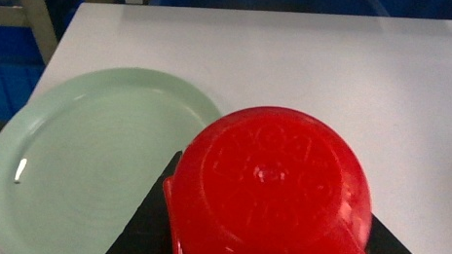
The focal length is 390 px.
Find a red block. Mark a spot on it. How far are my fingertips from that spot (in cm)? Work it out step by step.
Where the fingertips would meet: pixel (247, 165), depth ≈ 10.1 cm
Red block: pixel (270, 209), depth ≈ 5.8 cm
Ahead = object depth - fingertip depth = 5.8 - 10.1 = -4.3 cm
Right of the fingertips ≈ 0.0 cm
Down from the fingertips ≈ -0.3 cm
Straight-line distance = sqrt(ahead^2 + right^2 + down^2) = sqrt((-4.3)^2 + 0.0^2 + (-0.3)^2) = 4.3 cm
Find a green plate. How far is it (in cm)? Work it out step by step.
Position in the image: (85, 158)
Opposite edges: (2, 253), (155, 70)
Size in pixels = sqrt((155 - 2)^2 + (253 - 70)^2) = 239 px
True size ≈ 17.6 cm
Depth = focal length * true size / size in pixels = 390 * 17.6 / 239 = 28.7 cm
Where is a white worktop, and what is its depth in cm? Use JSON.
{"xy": [333, 64], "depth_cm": 39.3}
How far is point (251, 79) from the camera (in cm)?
37.2
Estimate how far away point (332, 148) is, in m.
0.062
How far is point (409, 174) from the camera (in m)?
0.299
